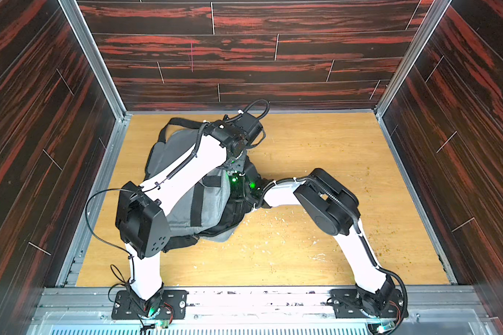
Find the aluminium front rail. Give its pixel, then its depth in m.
(261, 311), 0.739 m
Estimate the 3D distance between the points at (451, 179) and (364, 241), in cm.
46.4
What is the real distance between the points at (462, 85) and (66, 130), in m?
1.225
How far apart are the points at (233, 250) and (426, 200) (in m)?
0.712
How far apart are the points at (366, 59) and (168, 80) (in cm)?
78.7
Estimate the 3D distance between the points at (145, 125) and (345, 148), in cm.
85.4
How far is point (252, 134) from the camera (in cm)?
66.9
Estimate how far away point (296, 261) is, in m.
0.834
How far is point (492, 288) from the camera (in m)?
0.718
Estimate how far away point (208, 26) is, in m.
0.920
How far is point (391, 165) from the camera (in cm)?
105.0
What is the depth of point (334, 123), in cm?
119.2
